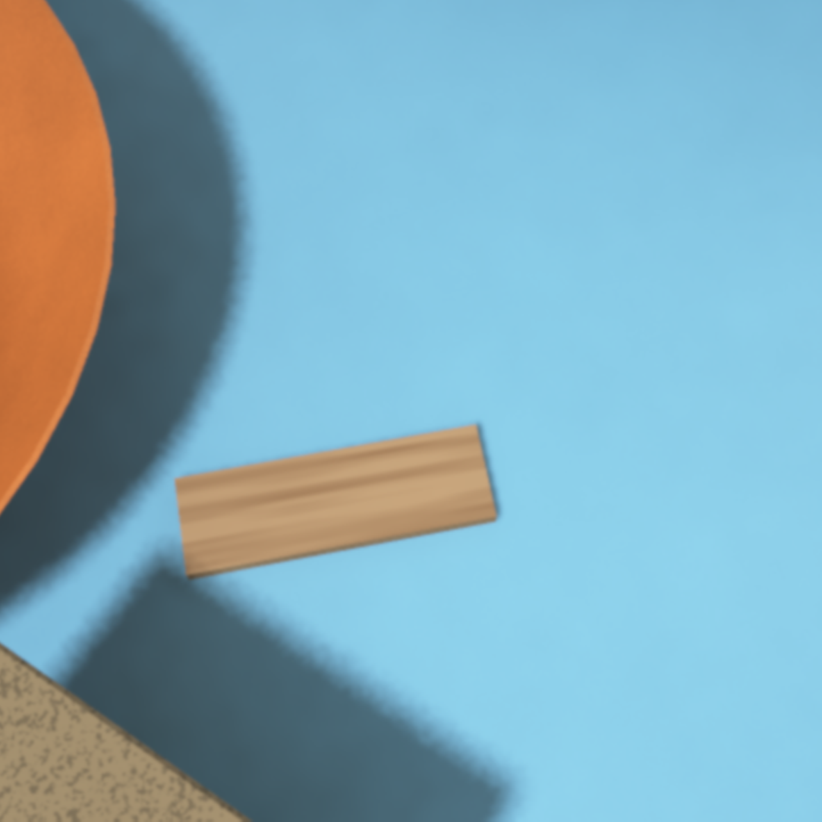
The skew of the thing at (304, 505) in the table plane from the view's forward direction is 81 degrees.
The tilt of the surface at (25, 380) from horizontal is 44 degrees.
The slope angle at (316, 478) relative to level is 0 degrees.
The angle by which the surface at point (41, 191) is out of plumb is 46 degrees.
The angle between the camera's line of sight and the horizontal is 66 degrees.
